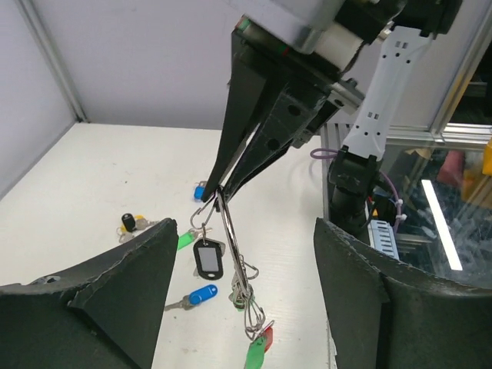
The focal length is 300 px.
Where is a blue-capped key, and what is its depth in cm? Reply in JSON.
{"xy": [209, 291], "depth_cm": 49.1}
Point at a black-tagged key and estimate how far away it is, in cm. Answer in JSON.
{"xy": [128, 221], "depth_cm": 59.3}
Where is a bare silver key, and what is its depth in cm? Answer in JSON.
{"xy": [183, 304], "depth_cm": 48.1}
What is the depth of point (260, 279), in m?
0.508
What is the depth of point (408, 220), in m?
0.586
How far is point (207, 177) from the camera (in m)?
0.690
